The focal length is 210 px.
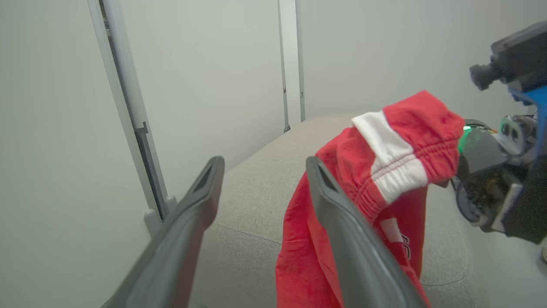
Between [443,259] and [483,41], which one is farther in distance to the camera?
[483,41]

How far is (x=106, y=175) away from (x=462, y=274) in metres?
0.736

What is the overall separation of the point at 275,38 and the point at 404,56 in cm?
73.1

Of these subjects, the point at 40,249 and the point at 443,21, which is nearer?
the point at 40,249

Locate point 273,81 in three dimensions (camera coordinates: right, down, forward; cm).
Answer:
(-0.1, -45.6, 132.1)

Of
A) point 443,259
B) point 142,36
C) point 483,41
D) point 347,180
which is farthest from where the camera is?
point 483,41

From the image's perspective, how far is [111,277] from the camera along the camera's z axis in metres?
0.560

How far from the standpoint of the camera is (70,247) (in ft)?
1.545

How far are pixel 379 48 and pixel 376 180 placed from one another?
4.019ft

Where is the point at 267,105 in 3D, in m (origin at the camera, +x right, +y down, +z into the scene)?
(-0.034, -0.301, 1.308)

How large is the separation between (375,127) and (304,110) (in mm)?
1334

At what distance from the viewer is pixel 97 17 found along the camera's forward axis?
477 mm

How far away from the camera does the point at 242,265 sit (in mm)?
379

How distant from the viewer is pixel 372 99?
1191mm

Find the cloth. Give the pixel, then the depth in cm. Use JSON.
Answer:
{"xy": [398, 145], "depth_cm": 10.8}

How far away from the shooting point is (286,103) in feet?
4.848

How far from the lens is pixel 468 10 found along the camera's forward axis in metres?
0.864

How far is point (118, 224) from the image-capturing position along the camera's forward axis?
22.56 inches
